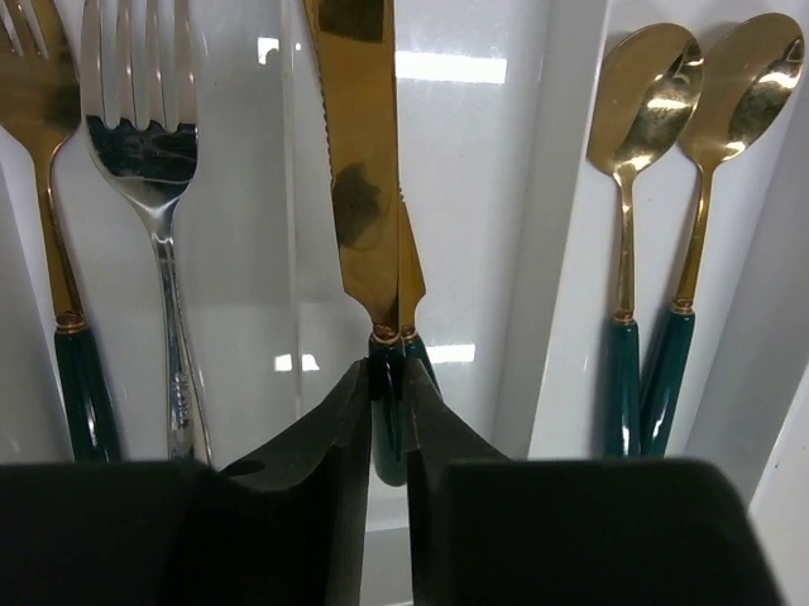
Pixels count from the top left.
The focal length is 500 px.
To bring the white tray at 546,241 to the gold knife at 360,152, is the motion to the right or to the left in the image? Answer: Left.
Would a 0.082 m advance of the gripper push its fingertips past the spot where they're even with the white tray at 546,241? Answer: Yes.
